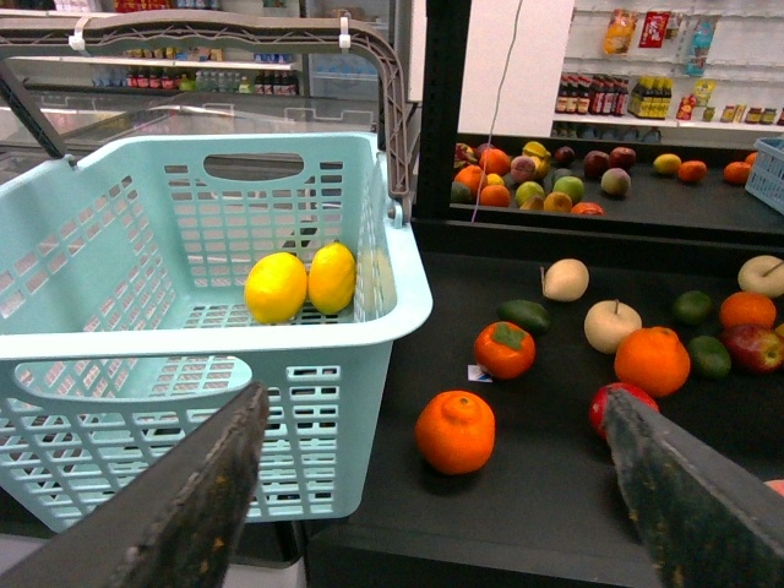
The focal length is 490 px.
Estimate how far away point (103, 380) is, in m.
0.417
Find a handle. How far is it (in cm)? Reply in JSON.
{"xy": [107, 36], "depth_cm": 29.5}
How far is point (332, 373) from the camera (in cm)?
25.3
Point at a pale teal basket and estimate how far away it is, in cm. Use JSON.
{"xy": [129, 248], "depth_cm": 47.5}
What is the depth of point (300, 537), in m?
0.404
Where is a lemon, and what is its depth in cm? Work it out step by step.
Position in the image: (276, 287)
Edges: (245, 287), (306, 287)
Apparent span = 306 - 245 = 61 px
Real span ~ 6.4 cm
Distance = focal length * real span / apparent span = 490 * 6.4 / 61 = 51.4 cm
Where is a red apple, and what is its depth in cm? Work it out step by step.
Position in the image: (755, 348)
Edges: (751, 324), (751, 373)
Apparent span = 373 - 324 = 49 px
Real span ~ 7.8 cm
Distance = focal length * real span / apparent span = 490 * 7.8 / 49 = 78.0 cm
